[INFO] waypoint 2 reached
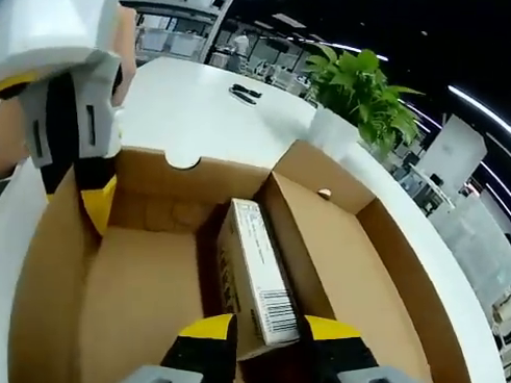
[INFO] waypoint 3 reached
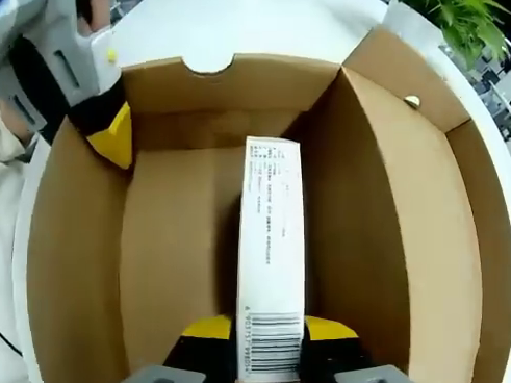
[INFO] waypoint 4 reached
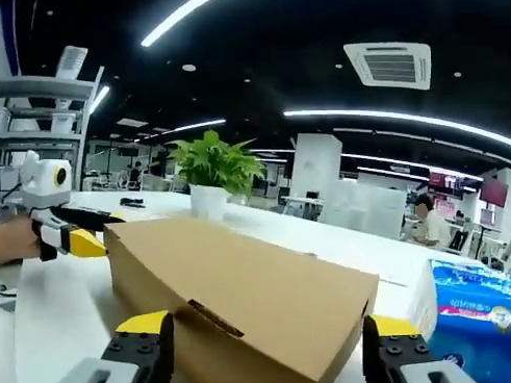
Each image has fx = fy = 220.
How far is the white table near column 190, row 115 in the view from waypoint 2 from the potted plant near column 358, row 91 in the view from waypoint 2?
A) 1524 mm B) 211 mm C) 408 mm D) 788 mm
C
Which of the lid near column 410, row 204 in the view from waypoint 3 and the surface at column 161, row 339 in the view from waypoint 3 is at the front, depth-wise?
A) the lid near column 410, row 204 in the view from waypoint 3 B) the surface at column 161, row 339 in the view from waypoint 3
A
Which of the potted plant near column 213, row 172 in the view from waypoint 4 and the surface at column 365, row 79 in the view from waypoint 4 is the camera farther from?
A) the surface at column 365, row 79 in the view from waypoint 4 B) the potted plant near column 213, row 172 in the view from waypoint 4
A
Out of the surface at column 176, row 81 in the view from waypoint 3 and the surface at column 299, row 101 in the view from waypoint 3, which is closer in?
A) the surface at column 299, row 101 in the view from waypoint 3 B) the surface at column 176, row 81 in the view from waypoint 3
B
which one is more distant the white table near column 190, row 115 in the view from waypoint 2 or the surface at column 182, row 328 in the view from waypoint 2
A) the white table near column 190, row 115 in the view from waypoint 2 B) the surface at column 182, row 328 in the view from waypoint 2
A
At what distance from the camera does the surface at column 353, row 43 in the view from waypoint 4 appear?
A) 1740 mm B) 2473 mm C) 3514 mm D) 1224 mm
A
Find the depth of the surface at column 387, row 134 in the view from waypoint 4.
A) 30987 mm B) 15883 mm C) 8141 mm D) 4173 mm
D
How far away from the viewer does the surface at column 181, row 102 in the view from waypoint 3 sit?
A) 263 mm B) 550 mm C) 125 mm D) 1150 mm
C
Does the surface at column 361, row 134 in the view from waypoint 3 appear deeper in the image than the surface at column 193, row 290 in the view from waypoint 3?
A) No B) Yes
A
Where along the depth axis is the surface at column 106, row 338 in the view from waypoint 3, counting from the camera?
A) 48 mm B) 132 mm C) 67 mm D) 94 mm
D
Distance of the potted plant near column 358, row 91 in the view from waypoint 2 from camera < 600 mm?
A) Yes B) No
A
